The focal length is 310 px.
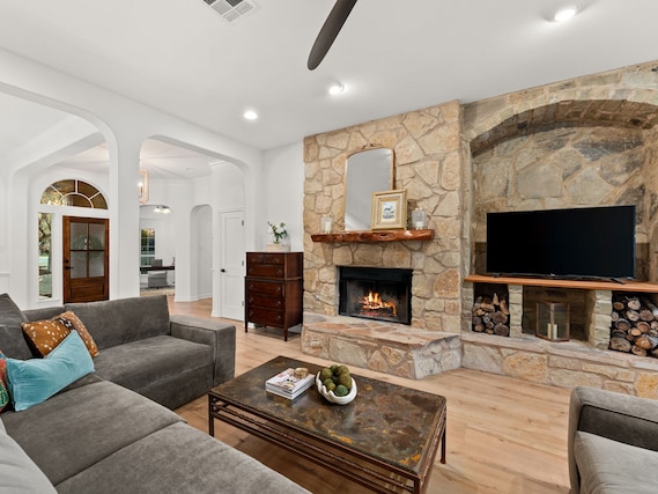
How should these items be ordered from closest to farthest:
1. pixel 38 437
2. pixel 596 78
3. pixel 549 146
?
1. pixel 38 437
2. pixel 596 78
3. pixel 549 146

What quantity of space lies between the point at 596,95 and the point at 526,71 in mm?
660

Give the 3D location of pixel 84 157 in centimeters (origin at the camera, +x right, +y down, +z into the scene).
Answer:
(-431, -157, 527)

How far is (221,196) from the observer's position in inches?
216

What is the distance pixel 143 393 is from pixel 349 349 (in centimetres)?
197

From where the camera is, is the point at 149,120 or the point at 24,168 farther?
the point at 24,168

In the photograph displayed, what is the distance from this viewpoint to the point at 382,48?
2388 millimetres

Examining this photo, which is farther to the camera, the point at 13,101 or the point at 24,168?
the point at 24,168

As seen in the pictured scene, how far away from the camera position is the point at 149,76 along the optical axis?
2.67 m

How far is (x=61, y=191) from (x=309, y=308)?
560cm

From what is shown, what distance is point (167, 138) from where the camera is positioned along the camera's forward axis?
3.43 metres

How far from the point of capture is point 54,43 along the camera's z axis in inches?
86.5

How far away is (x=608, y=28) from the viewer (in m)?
2.23

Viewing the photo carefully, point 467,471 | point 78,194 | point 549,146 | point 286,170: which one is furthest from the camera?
point 78,194

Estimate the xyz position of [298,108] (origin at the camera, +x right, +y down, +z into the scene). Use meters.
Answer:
(-0.34, -1.52, 3.38)

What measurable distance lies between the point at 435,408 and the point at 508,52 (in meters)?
2.64

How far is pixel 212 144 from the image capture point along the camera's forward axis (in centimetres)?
395

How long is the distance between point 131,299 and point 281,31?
2.47 m

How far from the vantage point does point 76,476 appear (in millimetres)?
1050

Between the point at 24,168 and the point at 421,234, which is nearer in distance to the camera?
the point at 421,234

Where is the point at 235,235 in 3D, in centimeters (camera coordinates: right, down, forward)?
(-166, -20, 539)

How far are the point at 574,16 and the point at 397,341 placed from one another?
2.78 metres

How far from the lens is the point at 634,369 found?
263 centimetres
